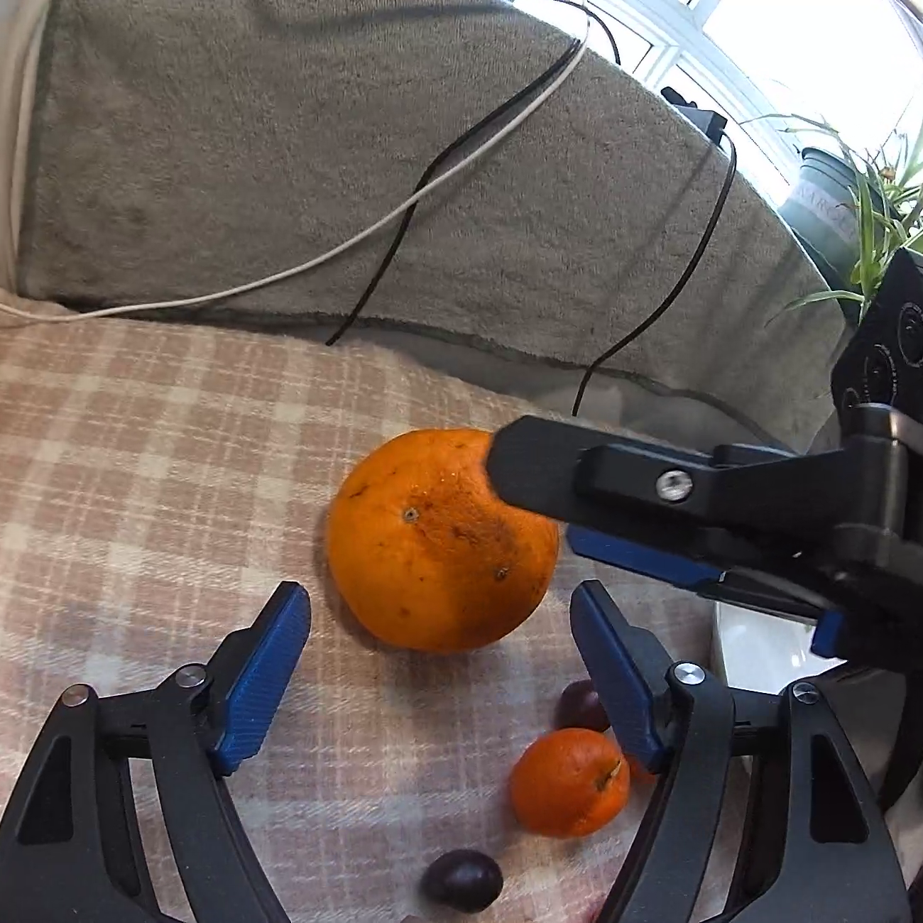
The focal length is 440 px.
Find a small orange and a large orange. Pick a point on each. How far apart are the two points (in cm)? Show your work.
Small orange: at (571, 780), depth ≈ 10.5 cm
Large orange: at (433, 562), depth ≈ 11.2 cm
Offset across the image ≈ 8.2 cm
Depth offset = 11.2 − 10.5 = 0.7 cm
Distance = √(offset across the image² + depth offset²) = √(8.2² + 0.7²) = 8.2 cm
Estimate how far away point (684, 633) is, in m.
0.203
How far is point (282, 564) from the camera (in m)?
0.141
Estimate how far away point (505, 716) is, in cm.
14.0
